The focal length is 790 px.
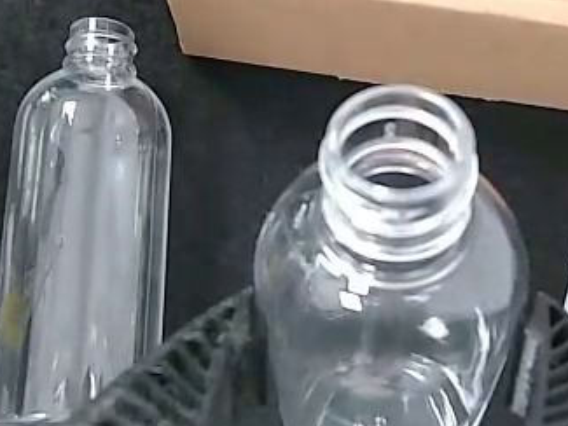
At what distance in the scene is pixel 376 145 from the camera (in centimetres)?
11.1

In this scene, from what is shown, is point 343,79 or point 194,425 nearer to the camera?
point 194,425

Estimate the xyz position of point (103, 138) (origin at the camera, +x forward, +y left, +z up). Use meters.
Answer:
(0.214, 0.047, 0.020)

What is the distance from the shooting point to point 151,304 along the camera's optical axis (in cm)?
21.6

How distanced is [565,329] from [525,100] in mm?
128

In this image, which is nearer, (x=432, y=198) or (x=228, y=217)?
(x=432, y=198)

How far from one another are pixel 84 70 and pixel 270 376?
12.5 centimetres

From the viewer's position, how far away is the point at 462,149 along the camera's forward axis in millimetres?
104

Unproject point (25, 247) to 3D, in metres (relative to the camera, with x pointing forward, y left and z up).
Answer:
(0.213, 0.067, -0.009)

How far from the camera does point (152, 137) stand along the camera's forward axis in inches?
8.75

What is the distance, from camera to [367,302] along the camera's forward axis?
114mm

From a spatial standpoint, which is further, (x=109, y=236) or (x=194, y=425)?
(x=109, y=236)

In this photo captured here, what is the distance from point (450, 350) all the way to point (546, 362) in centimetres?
1.4

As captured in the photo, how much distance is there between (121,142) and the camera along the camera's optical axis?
215mm

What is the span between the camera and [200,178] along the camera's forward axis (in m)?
0.236

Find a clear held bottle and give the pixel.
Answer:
[399, 280]

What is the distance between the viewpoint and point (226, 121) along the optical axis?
24.0cm

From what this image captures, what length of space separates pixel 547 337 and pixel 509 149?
0.128 m
